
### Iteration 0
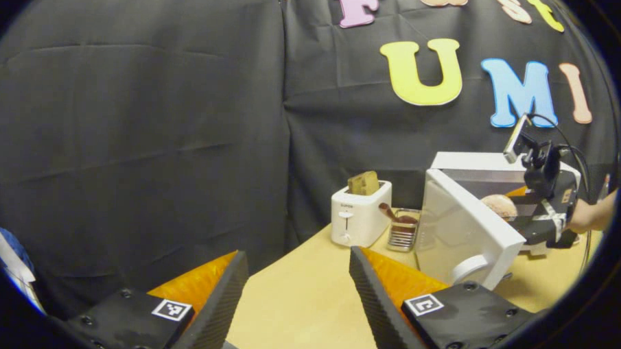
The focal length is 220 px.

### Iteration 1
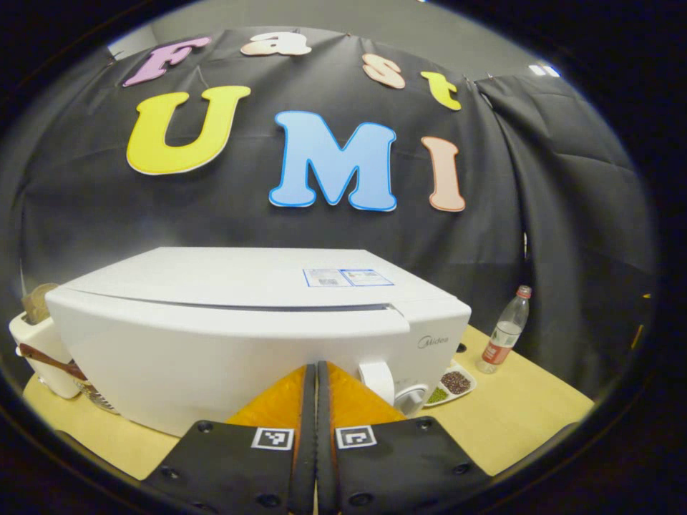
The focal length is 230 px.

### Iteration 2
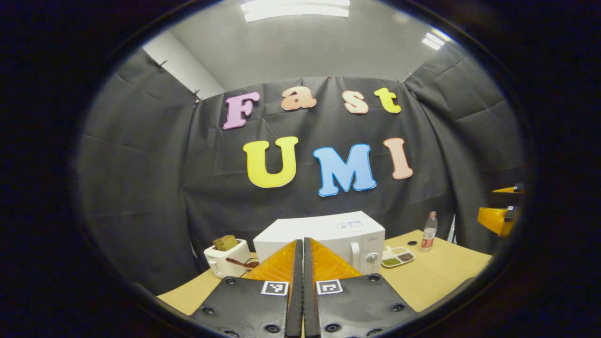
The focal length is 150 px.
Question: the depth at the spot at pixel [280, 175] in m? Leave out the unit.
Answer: 0.899

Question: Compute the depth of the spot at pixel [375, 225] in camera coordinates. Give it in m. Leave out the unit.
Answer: 0.437

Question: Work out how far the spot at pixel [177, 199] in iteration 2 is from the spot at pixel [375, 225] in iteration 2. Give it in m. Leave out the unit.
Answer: 1.093

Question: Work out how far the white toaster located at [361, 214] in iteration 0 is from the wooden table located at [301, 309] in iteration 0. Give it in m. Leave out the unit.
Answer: 0.311

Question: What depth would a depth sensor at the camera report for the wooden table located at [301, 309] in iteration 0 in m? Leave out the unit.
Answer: 0.373

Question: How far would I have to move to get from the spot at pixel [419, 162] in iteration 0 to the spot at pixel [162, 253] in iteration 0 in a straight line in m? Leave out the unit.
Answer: 1.044

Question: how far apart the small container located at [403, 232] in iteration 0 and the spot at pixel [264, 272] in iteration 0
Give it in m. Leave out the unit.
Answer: 0.387

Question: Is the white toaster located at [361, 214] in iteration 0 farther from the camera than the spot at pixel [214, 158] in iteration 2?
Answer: no

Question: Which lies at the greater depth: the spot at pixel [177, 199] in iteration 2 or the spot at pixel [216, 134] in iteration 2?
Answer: spot at pixel [216, 134] in iteration 2

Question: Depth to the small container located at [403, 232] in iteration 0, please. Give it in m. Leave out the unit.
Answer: 0.555

